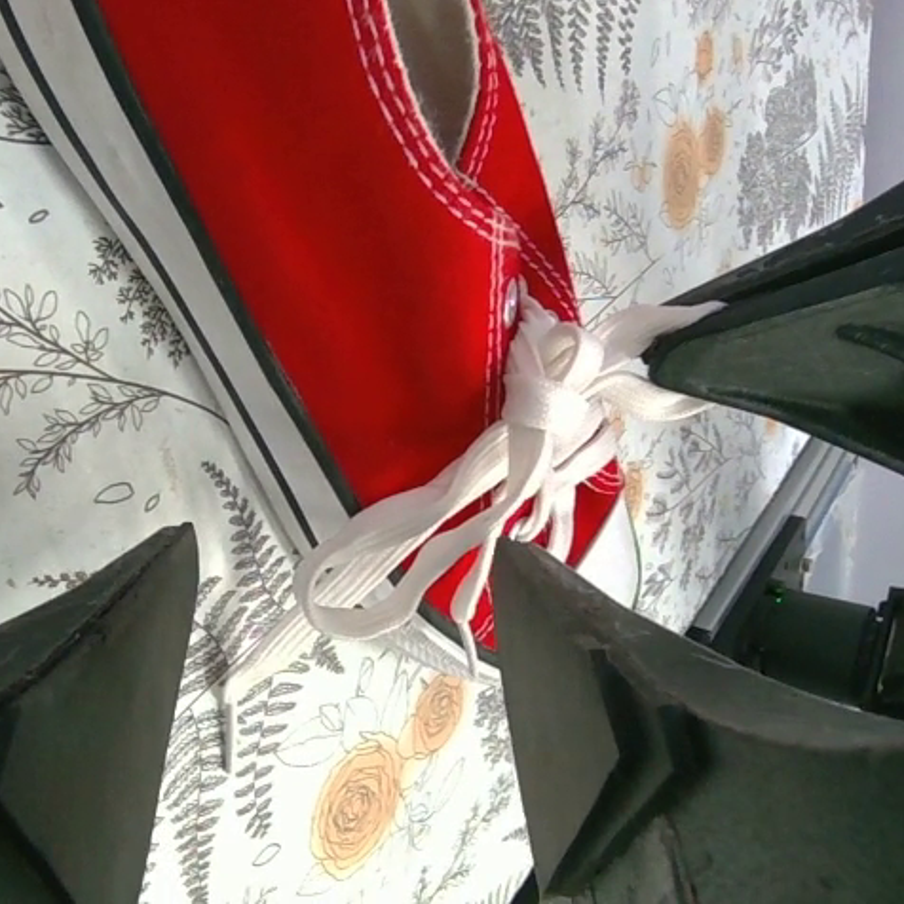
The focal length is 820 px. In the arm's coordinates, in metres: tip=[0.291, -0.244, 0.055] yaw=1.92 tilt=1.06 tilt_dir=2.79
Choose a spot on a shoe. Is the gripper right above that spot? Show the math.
Shoe: pixel (287, 130)
Where the gripper would land: (195, 523)
Offset right in the image ≈ -0.018 m (measured parallel to the ground, though from here the point appears right of the landing spot)
Offset up in the image ≈ 0.071 m
Image right, in the arm's axes = (cos(yaw), sin(yaw)) = (cos(1.92), sin(1.92)) = (-0.342, 0.940)
Image up, in the arm's axes = (-sin(yaw), cos(yaw)) = (-0.940, -0.342)
Move = offset right * image right + offset up * image up = -0.018 * (-0.342, 0.940) + 0.071 * (-0.940, -0.342) = (-0.061, -0.041) m
Goal = tip + move = (0.291, -0.244) + (-0.061, -0.041) = (0.230, -0.285) m
Distance to move = sqrt((-0.061)^2 + (-0.041)^2) = 0.073 m
Lined up (within 0.02 m)? 0.073 >= 0.02, so no
